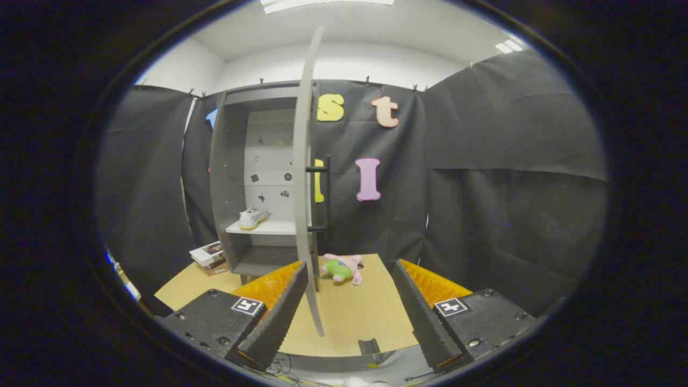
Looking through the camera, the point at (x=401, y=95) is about 100 centimetres away.
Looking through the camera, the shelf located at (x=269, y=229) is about 62 centimetres away.
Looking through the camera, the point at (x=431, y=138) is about 101 centimetres away.
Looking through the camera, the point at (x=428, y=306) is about 7 centimetres away.
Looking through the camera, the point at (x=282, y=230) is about 61 centimetres away.
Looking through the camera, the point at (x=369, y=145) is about 105 centimetres away.
